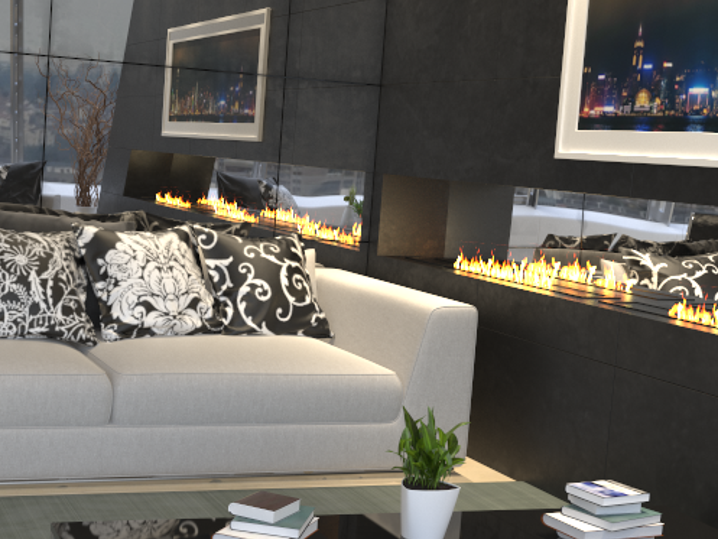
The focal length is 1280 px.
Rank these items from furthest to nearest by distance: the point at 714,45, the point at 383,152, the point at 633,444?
the point at 383,152 > the point at 633,444 > the point at 714,45

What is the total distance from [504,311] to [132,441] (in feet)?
5.38

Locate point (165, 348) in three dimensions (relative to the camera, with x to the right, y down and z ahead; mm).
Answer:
(-743, 306, 4879)

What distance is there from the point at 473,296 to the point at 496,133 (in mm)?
696

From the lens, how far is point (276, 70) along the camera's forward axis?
611 centimetres

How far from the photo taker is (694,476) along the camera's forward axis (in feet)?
13.9

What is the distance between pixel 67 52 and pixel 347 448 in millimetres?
2218

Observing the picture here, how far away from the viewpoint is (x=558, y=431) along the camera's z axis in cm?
491

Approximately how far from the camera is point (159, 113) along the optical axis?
5.88m

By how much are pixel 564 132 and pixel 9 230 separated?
2.20 m

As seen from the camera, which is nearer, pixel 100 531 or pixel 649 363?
pixel 100 531

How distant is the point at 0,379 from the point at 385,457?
1.53 metres

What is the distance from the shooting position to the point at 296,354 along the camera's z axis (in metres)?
5.01

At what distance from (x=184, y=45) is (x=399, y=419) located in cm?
209

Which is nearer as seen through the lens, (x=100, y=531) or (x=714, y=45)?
(x=100, y=531)

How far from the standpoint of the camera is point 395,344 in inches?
204

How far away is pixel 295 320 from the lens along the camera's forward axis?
551 cm

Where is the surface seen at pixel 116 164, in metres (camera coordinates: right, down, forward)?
(-1.12, -0.49, 5.82)

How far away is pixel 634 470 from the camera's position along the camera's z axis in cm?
450

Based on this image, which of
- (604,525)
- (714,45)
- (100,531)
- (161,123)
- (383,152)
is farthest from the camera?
(383,152)

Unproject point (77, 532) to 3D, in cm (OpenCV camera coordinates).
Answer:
(-75, 70, 338)

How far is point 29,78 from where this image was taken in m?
5.61

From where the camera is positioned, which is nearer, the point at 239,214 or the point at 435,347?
the point at 435,347
